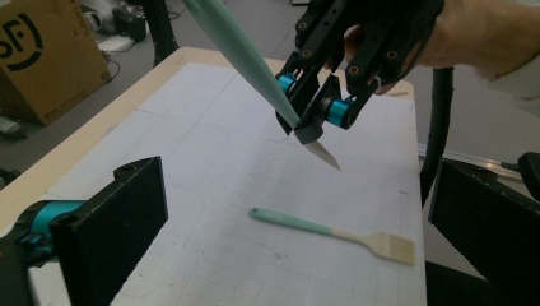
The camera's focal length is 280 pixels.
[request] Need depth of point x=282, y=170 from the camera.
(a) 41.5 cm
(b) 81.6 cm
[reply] a
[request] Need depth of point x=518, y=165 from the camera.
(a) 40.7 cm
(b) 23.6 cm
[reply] a
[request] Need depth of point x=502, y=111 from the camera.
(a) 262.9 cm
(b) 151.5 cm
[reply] b
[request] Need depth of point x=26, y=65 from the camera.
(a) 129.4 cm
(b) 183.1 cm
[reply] a
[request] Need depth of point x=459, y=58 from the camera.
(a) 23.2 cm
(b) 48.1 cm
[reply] a
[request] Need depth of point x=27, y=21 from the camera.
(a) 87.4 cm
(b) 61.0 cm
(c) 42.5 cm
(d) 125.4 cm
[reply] d
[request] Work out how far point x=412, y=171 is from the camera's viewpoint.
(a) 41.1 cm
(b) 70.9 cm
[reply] a
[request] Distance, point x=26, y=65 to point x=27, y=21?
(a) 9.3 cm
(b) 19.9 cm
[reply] b
